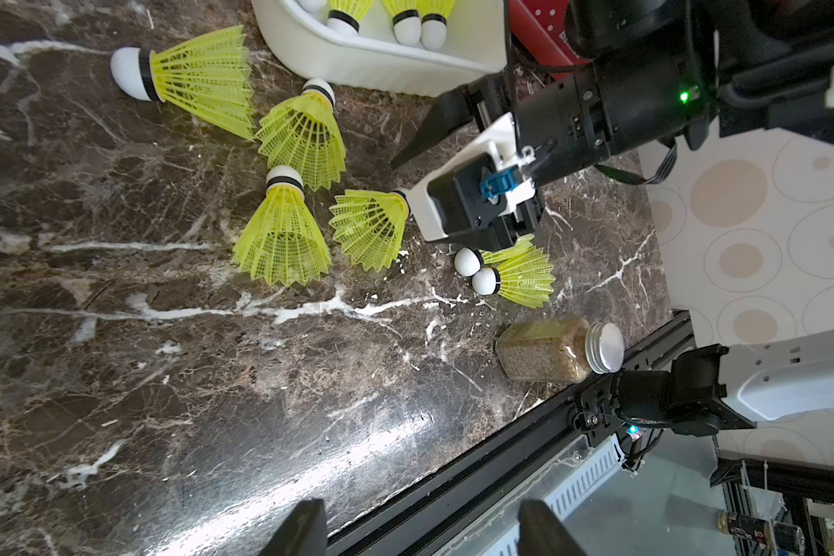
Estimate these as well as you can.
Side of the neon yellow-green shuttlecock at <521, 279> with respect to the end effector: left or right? Right.
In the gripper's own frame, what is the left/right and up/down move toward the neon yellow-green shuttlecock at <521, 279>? Right by 10.6 cm, then down by 4.7 cm.
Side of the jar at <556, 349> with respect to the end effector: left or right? Right.
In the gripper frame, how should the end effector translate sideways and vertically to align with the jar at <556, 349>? Right by 12.6 cm, then down by 8.6 cm.
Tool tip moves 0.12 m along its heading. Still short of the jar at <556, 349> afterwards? Yes.
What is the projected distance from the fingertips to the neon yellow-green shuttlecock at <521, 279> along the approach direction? Around 28.2 cm.
